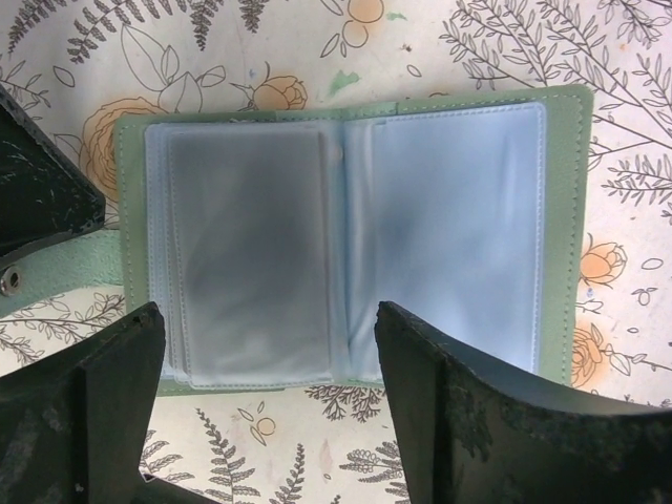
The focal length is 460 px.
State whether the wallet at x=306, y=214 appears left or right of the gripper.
right
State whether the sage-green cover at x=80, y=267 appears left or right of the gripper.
left
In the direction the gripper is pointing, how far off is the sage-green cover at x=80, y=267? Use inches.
0.9
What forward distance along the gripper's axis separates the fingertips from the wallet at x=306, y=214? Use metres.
0.032
